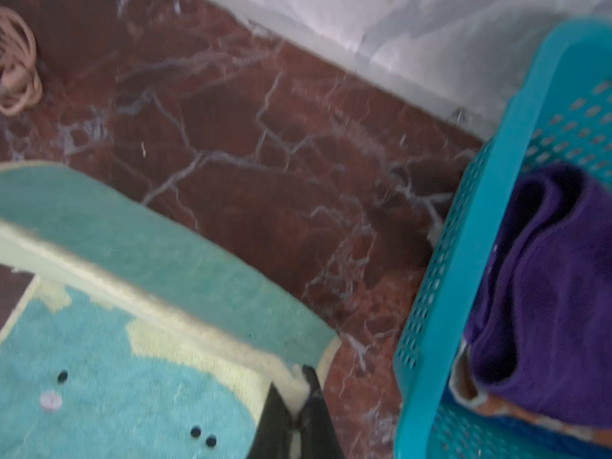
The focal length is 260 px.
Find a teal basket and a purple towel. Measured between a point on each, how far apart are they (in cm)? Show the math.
Teal basket: pixel (587, 112), depth ≈ 17.2 cm
Purple towel: pixel (567, 332), depth ≈ 17.6 cm
Offset in the image plane ≈ 13.9 cm
Depth offset = 17.6 - 17.2 = 0.4 cm
Distance = √(offset in the image plane² + depth offset²) = √(13.9² + 0.4²) = 13.9 cm
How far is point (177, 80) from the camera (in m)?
0.248
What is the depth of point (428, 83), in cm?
26.8
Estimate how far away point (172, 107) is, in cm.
24.4
